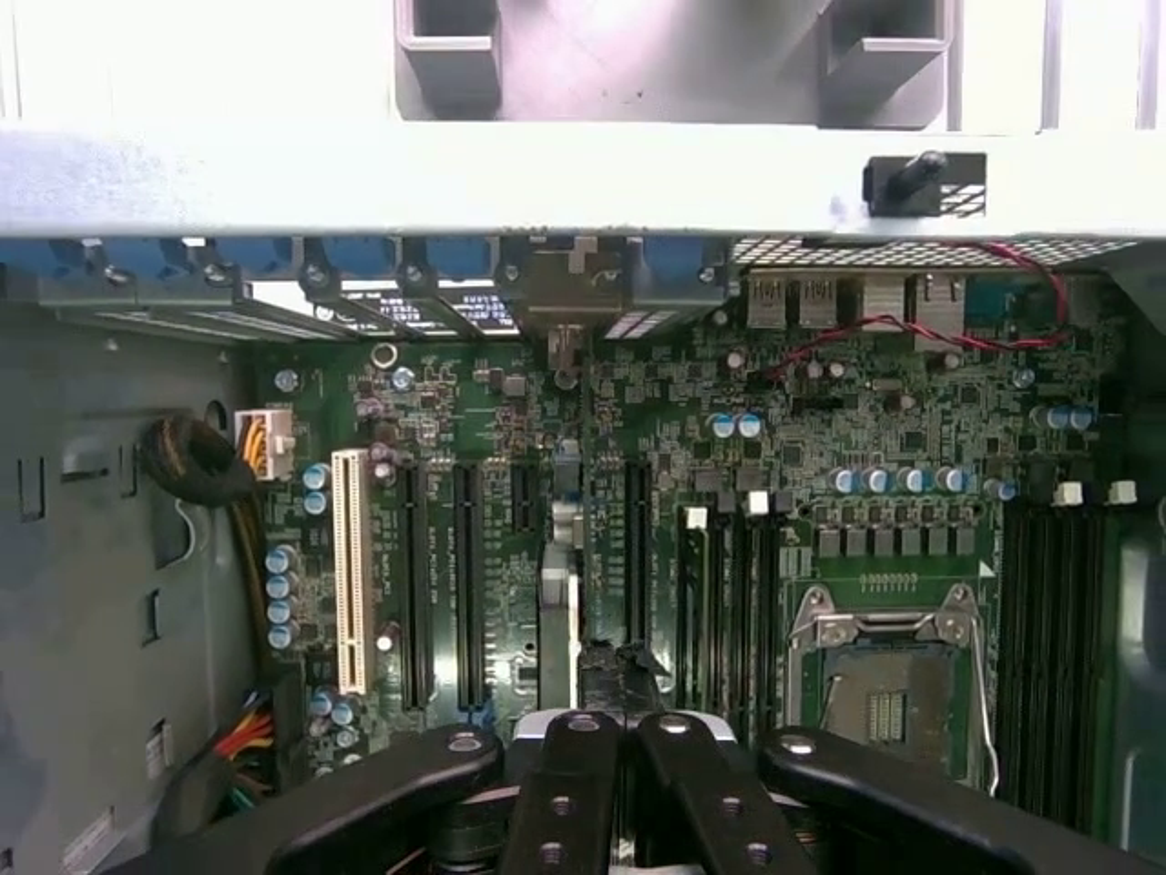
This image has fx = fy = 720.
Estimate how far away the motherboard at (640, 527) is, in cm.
26.8
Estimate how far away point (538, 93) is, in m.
0.267
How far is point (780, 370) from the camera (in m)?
0.254
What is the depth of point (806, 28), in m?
0.269
